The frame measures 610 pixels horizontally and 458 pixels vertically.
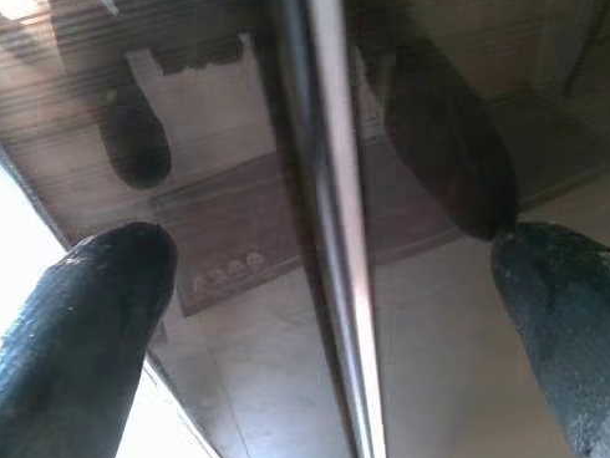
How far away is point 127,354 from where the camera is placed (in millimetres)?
80

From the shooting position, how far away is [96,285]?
0.239ft

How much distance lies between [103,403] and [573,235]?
7.6 cm

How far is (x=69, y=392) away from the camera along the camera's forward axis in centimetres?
6.2

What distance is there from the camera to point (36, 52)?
7.7 cm

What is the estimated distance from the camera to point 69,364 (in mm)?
63

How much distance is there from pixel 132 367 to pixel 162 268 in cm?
2.1

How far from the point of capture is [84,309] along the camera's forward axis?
6.8 centimetres

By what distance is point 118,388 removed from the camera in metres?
0.071

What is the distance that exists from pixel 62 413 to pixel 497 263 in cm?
7.5

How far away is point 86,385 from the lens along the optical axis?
6.6 cm

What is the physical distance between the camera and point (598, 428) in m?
0.070

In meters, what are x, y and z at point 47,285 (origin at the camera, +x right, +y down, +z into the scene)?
(-0.035, 0.008, 0.069)

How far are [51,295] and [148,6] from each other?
0.044m

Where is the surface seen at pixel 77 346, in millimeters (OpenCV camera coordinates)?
(-29, 15, 65)

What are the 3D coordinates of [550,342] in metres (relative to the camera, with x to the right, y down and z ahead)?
(0.038, 0.018, 0.078)
